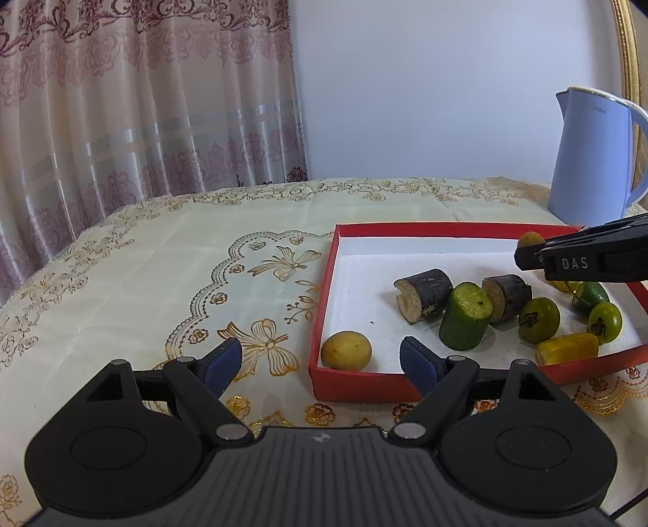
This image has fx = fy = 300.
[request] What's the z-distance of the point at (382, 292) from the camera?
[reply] 10 in
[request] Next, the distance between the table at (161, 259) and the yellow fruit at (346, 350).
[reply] 12 in
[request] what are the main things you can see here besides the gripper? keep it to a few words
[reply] curtain, tablecloth, blue jug, tray of produce
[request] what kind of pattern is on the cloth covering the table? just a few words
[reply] gold butterflies and flowers
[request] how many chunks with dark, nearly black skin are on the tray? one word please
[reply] two
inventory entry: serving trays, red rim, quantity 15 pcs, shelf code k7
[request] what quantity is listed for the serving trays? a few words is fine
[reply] 15 pcs
